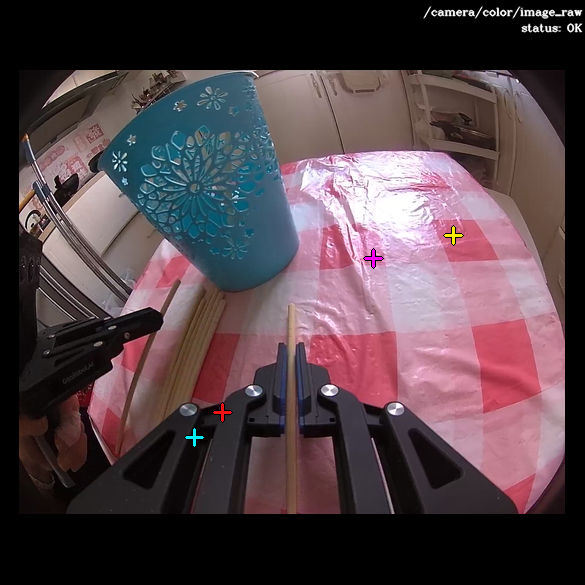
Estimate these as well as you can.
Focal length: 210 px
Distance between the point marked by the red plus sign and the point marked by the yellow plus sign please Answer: around 0.21 metres
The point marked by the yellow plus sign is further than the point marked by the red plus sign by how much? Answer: around 0.08 metres
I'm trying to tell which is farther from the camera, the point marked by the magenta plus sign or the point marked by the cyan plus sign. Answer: the point marked by the magenta plus sign
